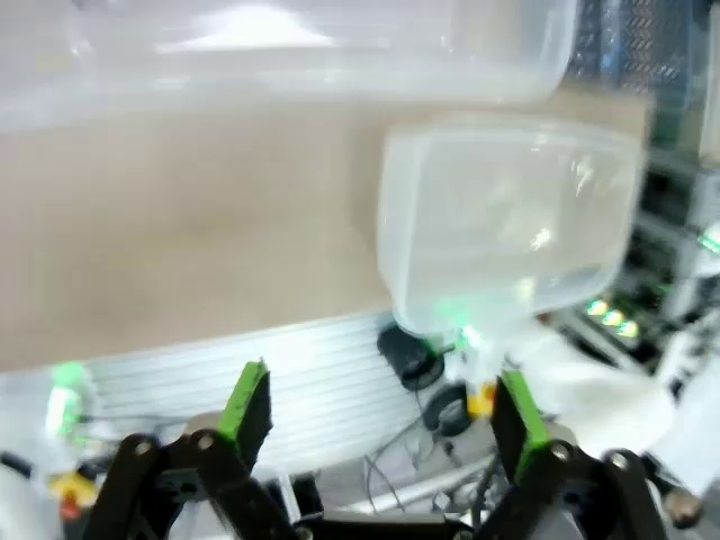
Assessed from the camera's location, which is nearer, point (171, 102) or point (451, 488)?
point (171, 102)

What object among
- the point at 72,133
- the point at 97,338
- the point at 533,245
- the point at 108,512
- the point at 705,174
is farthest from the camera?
the point at 705,174

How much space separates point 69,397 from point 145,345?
0.279m

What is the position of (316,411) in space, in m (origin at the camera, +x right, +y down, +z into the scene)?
(-0.080, 0.252, 0.730)

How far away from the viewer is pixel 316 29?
1.075 feet

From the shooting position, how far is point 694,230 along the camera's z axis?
3.849 feet

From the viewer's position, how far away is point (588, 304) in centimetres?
207.8

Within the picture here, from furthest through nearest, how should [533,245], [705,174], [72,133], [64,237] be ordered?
[705,174] → [533,245] → [64,237] → [72,133]

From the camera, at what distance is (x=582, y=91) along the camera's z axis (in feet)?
1.516

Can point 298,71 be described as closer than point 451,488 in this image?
Yes

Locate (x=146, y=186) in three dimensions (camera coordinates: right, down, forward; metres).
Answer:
(-0.194, -0.082, 0.332)

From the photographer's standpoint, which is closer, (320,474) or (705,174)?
(320,474)

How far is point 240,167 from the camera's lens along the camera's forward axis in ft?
1.176

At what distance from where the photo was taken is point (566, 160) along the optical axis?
19.67 inches

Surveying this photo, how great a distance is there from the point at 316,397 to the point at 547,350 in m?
0.405

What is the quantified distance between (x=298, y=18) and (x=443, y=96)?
17.2cm

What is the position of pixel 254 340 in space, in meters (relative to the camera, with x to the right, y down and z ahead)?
(-0.164, 0.100, 0.618)

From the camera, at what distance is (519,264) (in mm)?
547

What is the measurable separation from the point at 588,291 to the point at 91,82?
23.64 inches

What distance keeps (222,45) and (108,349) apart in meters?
0.330

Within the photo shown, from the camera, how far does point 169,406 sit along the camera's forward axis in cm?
60.8

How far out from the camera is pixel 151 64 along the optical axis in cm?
28.8

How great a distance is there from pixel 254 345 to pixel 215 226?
0.295 metres
